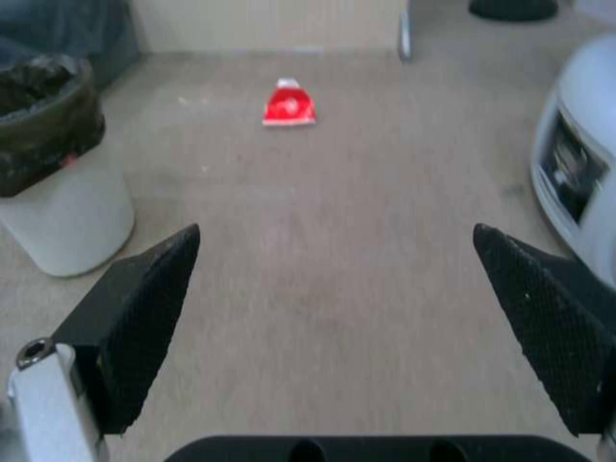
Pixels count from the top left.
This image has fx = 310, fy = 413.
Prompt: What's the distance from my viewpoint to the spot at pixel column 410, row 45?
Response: 134.7 cm

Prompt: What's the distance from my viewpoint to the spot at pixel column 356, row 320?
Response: 51.9 cm

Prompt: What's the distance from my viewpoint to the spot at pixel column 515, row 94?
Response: 99.4 cm

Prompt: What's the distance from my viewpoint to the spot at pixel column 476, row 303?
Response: 52.4 cm

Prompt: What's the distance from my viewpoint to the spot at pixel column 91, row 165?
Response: 59.2 cm

